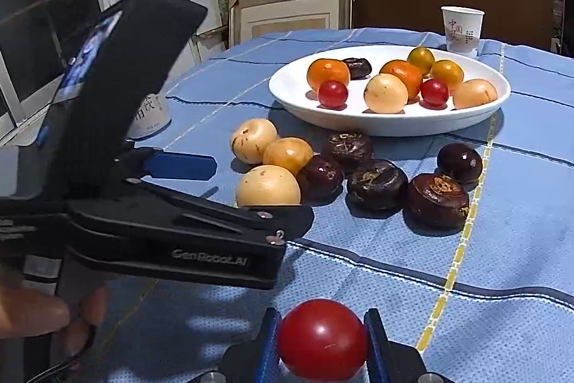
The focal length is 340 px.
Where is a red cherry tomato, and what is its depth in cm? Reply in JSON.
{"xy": [322, 338], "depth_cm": 10.4}
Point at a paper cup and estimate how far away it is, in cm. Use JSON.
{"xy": [461, 21], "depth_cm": 42.0}
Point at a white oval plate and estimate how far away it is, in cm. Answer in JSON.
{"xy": [458, 119], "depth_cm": 23.9}
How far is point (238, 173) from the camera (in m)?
0.275
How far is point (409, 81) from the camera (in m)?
0.301
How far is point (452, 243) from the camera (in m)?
0.192
